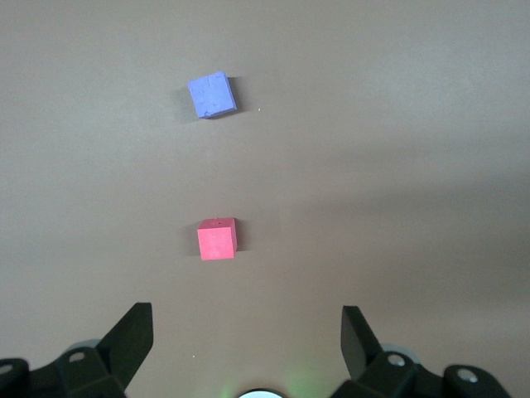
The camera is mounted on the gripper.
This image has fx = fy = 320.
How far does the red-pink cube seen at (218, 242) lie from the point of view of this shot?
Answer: ~571 millimetres
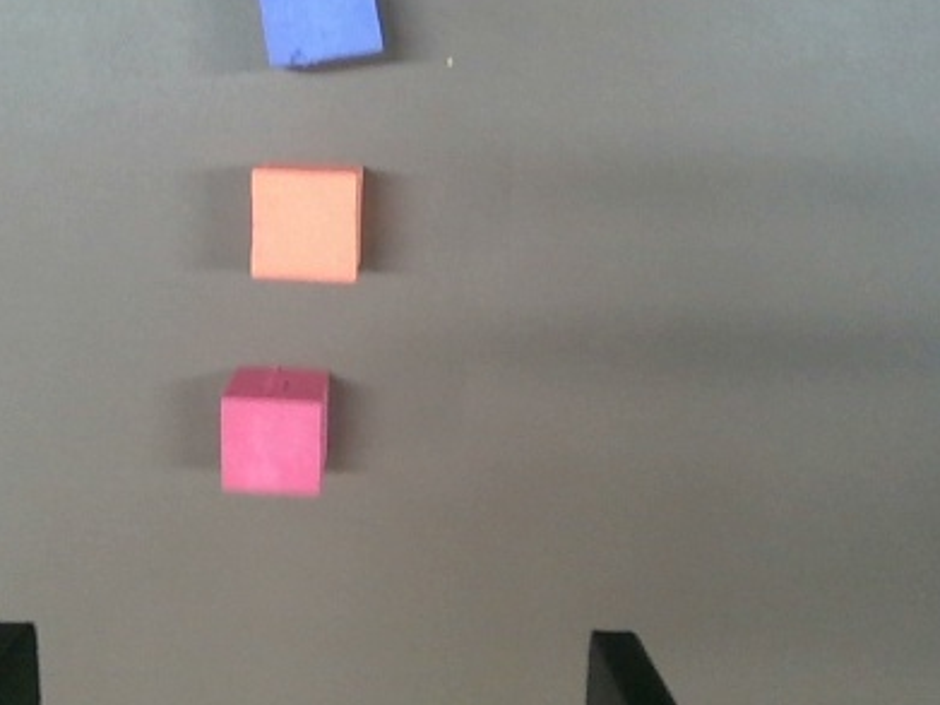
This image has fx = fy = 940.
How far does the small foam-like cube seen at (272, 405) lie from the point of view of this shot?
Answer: ~549 millimetres
